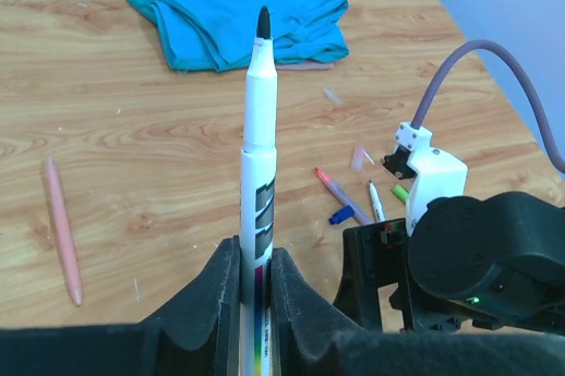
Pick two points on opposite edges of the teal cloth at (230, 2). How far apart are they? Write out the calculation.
Actual size: about 30.7 cm
Edge pixels: (129, 2), (347, 2)
Size in pixels = 347 - 129 = 218 px
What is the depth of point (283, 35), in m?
0.568
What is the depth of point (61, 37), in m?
0.485
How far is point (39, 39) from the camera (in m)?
0.473
